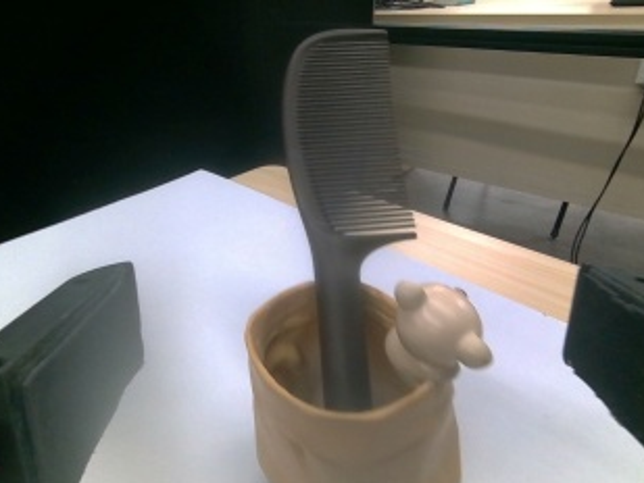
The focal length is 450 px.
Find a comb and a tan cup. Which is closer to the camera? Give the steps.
Comb: pixel (338, 121), depth ≈ 19.6 cm
Tan cup: pixel (378, 452), depth ≈ 13.8 cm
Compare the depths: 13.8 < 19.6
Answer: tan cup
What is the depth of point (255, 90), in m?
0.778
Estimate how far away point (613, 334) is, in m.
0.080
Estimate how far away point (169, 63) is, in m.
0.612
